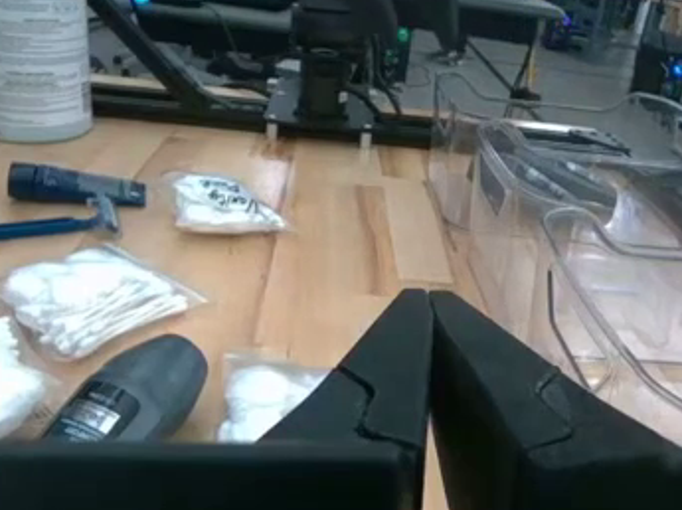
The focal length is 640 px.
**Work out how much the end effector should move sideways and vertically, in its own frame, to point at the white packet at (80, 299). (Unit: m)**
Move the gripper 0.179 m left and 0.122 m down.

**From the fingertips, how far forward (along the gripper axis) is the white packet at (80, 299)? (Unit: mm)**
About 224 mm along the axis.

